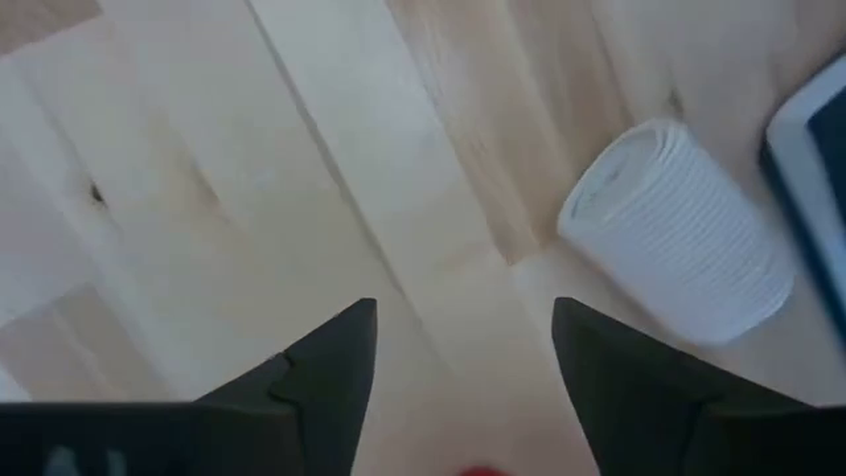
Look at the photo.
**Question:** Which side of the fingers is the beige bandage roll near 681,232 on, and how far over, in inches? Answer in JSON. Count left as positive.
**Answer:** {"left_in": -3.3}

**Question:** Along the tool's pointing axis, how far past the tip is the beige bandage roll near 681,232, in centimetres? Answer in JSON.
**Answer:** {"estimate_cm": 5.2}

